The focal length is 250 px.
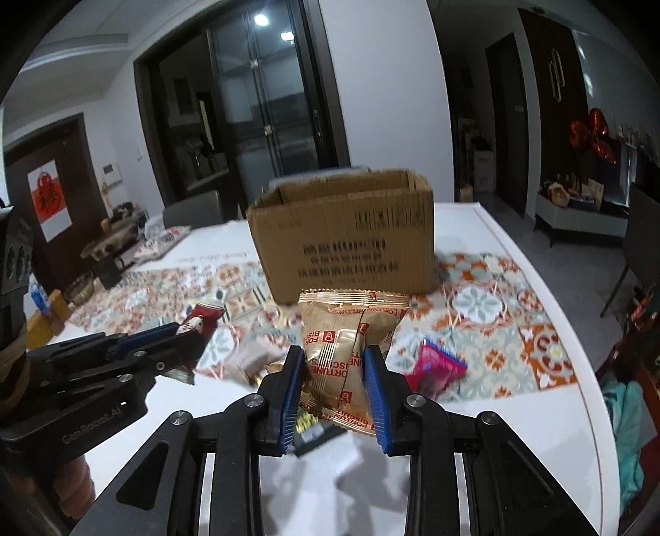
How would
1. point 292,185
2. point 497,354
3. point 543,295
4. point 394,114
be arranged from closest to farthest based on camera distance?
point 497,354 → point 543,295 → point 292,185 → point 394,114

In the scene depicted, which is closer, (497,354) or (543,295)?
(497,354)

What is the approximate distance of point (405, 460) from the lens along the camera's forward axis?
17.4cm

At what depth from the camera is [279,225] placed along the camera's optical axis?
0.998 feet

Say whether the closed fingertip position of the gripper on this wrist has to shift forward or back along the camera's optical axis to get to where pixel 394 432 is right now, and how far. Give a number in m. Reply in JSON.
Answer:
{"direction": "back", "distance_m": 0.063}

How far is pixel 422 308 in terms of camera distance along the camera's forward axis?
32.9cm

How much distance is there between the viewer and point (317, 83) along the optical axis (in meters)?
1.154

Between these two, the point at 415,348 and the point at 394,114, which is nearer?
the point at 415,348

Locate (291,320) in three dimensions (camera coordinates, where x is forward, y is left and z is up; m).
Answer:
(0.355, 0.059, -0.052)

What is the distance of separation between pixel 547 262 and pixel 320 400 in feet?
7.135

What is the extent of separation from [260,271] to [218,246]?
0.875 ft

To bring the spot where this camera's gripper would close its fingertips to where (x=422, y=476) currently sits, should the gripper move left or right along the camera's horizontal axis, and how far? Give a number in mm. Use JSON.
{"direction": "right", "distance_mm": 21}

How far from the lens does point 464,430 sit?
0.064 meters

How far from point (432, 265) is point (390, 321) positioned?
0.217 metres

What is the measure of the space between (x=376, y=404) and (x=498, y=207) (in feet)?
10.531

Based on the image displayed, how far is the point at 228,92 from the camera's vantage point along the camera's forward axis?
1.251 metres

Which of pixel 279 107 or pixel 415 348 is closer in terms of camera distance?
pixel 415 348

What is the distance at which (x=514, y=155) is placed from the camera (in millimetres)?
2121

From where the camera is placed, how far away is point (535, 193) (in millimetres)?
1814

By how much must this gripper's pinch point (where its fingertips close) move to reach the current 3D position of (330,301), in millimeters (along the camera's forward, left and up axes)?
(8, 3, 27)

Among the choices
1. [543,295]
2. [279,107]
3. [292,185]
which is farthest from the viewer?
[279,107]

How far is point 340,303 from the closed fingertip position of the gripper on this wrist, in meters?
0.027

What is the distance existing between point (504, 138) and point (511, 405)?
3.443m

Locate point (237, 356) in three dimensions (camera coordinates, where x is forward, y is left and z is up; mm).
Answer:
(275, 113, -85)

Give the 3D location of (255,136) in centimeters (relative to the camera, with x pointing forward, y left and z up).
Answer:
(144.0, 52.7, 98.7)

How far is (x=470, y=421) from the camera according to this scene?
67mm

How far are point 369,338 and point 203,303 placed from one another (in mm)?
408
